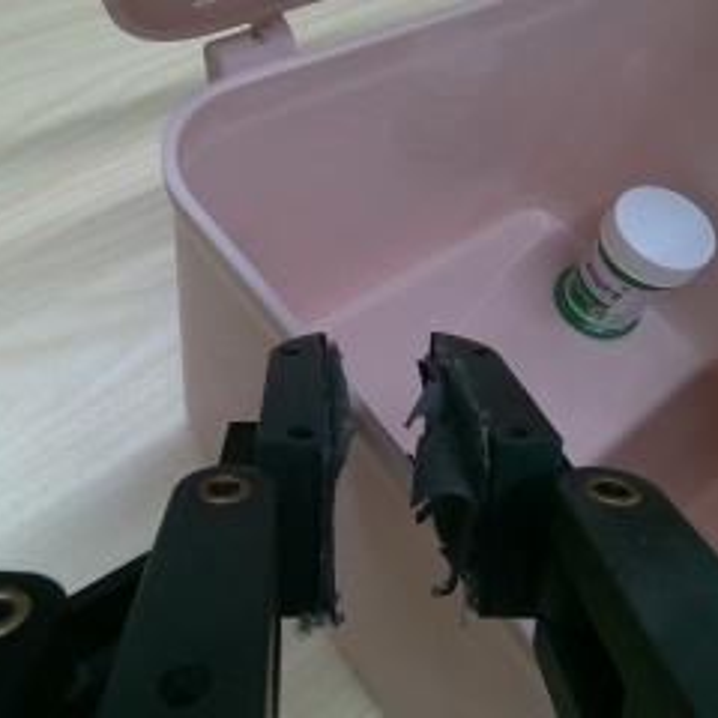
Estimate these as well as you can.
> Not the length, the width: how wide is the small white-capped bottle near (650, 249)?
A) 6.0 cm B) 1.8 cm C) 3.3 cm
C
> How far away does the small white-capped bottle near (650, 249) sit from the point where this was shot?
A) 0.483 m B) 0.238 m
B
